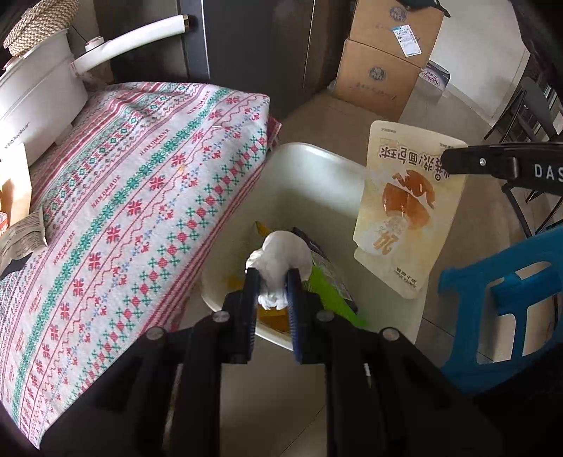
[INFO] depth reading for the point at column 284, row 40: 41.6 cm.
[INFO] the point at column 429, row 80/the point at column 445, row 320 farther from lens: The point at column 429, row 80.
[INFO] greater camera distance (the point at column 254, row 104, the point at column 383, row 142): The point at column 254, row 104.
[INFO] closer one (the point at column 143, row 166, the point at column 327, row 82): The point at column 143, row 166.
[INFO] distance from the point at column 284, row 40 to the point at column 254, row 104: 42.0 cm.
